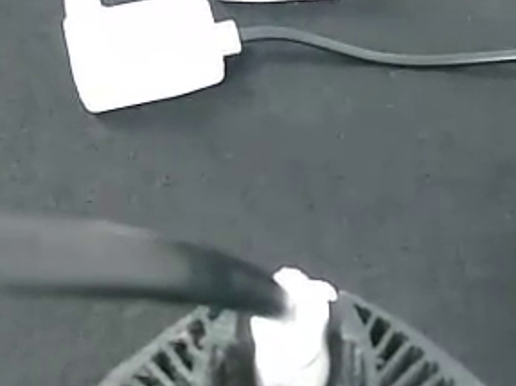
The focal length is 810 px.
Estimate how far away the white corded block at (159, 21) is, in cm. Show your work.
Physical size ≈ 4.7 cm
Opposite edges: (65, 42), (211, 11)
Size in pixels = √((211 - 65)² + (42 - 11)²) = 149 px
Distance = focal length × physical size / size in pixels = 810 × 4.7 / 149 = 25.6 cm
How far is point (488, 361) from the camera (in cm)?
24.9
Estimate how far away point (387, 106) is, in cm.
27.7
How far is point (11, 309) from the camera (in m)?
0.25
